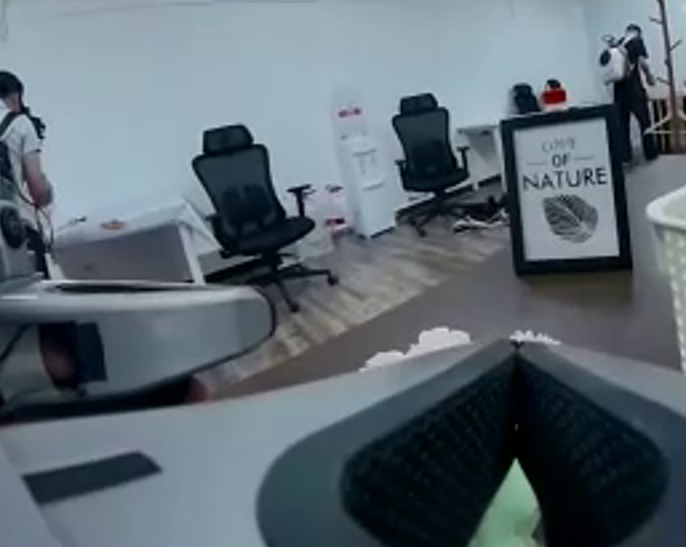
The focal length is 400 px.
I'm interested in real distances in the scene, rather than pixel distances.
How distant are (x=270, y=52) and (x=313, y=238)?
5.191 ft

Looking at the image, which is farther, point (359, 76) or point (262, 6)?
point (359, 76)

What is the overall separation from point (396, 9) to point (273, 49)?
1291mm

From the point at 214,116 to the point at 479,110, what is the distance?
2.627 metres

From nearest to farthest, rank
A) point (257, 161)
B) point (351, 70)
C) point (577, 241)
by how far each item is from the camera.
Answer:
1. point (577, 241)
2. point (257, 161)
3. point (351, 70)

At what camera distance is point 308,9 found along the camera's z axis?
10.549ft

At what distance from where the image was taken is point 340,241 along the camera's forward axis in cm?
376.3

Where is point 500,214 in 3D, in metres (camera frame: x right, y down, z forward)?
(1.225, -0.438, 3.073)

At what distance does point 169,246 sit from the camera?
3.190 meters

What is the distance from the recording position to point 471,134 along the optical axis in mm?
3944

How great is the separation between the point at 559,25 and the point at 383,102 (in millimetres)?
2930

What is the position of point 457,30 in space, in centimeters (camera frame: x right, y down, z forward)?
(105.6, -254.8, 367.9)

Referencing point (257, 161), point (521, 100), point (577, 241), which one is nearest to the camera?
point (577, 241)

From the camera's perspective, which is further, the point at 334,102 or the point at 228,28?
the point at 334,102

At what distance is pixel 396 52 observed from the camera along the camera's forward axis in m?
3.541

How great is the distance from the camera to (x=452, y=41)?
3690mm

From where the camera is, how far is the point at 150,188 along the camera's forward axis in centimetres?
314.7

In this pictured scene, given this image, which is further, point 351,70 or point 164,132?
point 351,70

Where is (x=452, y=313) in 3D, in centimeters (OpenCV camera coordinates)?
(12.1, 4.9, 46.9)

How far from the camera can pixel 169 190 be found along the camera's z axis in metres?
3.197

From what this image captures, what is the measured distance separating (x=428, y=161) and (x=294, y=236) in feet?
4.351

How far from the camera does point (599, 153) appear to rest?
39.2cm

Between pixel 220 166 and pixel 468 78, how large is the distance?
2688 millimetres
